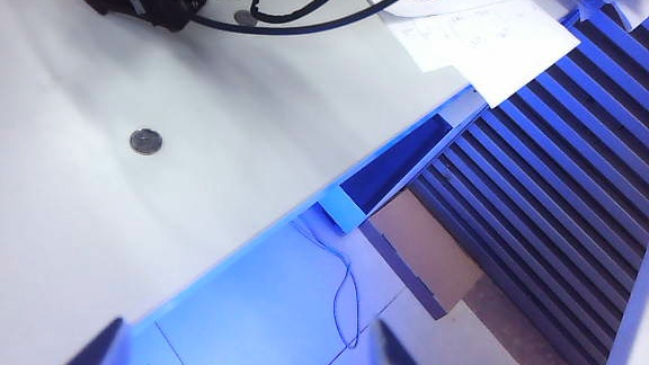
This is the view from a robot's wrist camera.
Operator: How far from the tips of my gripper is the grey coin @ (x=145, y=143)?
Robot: 0.230m
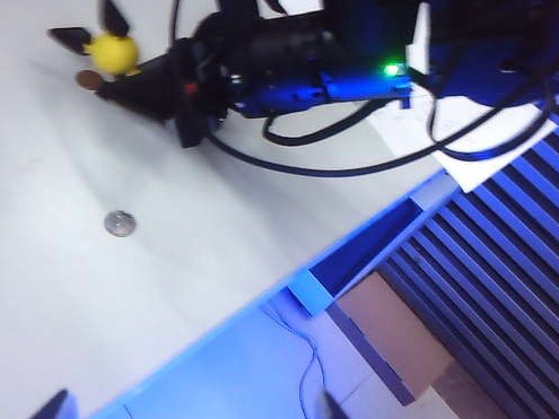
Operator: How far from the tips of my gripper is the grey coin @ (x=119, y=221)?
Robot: 0.231m
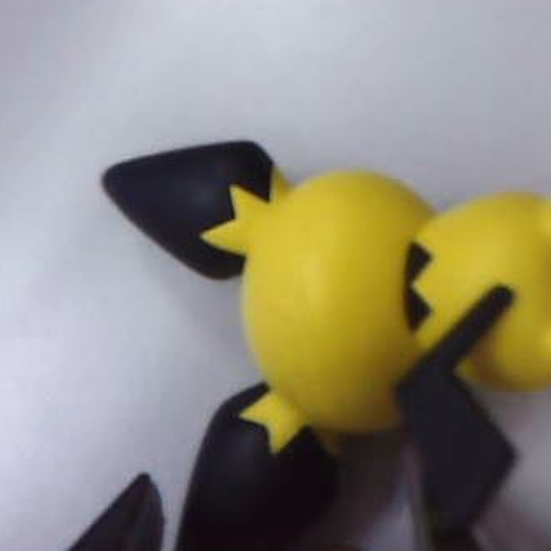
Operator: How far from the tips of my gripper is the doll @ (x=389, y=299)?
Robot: 0.029m
